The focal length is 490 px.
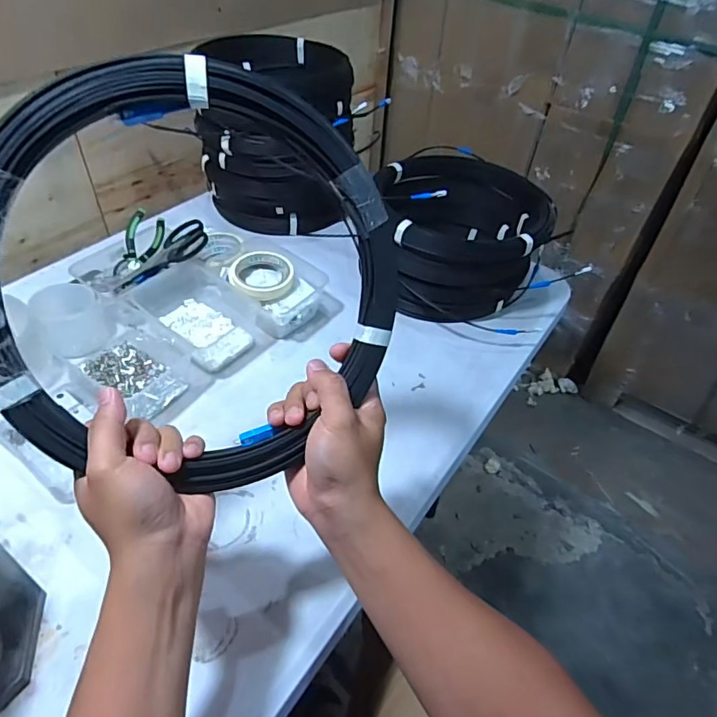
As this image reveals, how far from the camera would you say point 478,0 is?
1253 millimetres

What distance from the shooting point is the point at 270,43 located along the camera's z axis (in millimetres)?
933

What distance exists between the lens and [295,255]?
2.647 feet

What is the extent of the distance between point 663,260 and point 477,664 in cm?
127.2

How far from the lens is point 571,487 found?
142.8 cm

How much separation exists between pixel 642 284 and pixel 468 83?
2.357 ft

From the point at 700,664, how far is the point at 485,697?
110.1 centimetres

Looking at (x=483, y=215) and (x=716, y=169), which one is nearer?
(x=483, y=215)

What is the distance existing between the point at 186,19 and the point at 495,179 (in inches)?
26.85

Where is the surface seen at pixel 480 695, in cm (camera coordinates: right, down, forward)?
(8.6, 23.9, 34.7)

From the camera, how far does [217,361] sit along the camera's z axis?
696 mm

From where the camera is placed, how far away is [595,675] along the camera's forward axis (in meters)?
1.112

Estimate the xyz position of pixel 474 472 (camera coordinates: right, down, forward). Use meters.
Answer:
(0.338, 0.339, 1.456)

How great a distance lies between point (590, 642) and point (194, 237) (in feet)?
4.000

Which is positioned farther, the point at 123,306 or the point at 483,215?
the point at 483,215

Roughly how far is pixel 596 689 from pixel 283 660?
98.8cm

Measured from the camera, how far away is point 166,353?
721 mm

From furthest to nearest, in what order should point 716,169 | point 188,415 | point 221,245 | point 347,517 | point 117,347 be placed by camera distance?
point 716,169 → point 221,245 → point 117,347 → point 188,415 → point 347,517

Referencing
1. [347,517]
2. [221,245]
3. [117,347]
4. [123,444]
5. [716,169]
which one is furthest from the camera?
[716,169]

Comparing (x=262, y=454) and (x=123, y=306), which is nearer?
(x=262, y=454)

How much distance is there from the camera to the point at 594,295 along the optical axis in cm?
147.7

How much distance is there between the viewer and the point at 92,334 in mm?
726

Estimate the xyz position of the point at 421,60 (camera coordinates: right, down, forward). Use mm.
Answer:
(176, -838, 1419)
